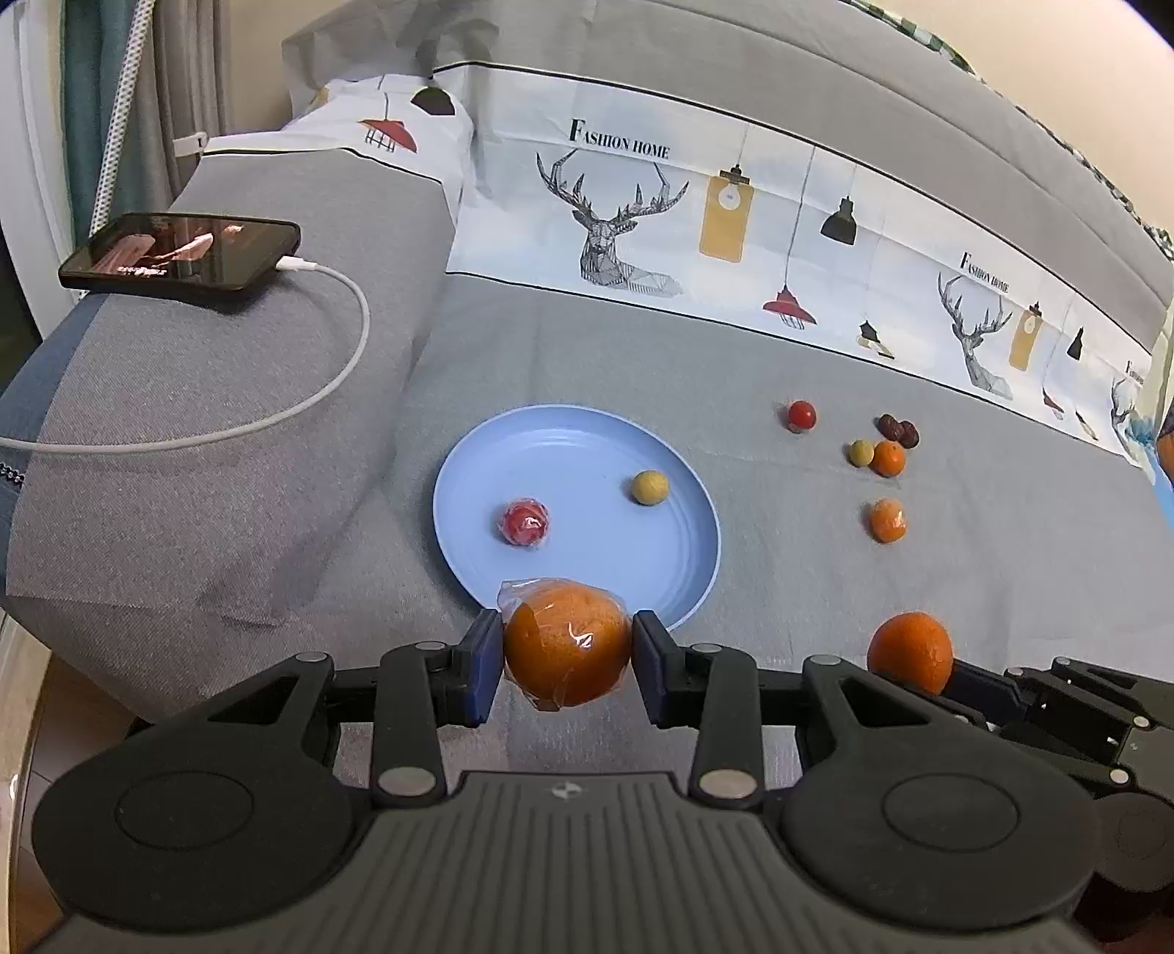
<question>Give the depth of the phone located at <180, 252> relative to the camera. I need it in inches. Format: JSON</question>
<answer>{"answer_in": 9.2}</answer>
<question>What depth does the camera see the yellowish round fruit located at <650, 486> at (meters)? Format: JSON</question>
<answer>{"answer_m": 0.400}</answer>
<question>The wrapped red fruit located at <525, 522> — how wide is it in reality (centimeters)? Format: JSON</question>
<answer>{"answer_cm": 3.2}</answer>
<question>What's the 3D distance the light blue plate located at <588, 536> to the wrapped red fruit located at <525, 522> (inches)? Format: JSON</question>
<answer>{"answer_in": 2.1}</answer>
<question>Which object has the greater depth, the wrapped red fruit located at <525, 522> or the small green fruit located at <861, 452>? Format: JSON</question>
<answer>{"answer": "small green fruit"}</answer>
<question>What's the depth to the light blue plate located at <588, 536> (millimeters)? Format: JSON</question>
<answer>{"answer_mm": 382}</answer>
